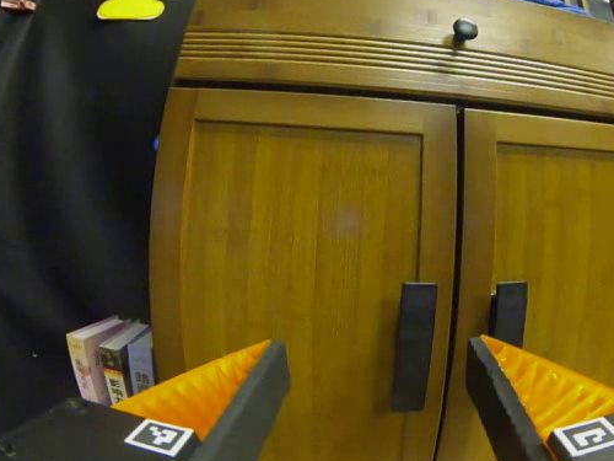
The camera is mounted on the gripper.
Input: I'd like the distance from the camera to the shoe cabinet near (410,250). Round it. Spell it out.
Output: Thirty-five centimetres
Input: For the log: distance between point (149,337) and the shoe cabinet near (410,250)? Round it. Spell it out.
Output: Forty-three centimetres
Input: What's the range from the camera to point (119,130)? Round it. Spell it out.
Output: Seventy-eight centimetres
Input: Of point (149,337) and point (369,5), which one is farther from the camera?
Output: Point (149,337)
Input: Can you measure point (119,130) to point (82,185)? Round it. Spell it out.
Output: Sixteen centimetres
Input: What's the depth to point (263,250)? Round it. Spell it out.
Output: Thirty-six centimetres
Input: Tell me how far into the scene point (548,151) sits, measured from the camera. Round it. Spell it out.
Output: Thirty-three centimetres
